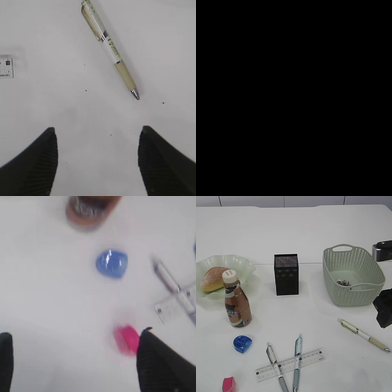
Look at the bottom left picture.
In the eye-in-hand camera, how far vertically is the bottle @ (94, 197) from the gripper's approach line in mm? up by 61 mm
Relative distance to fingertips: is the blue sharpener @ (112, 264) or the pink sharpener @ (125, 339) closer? the pink sharpener
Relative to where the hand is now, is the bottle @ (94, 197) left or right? right
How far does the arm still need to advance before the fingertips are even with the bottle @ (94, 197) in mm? about 179 mm
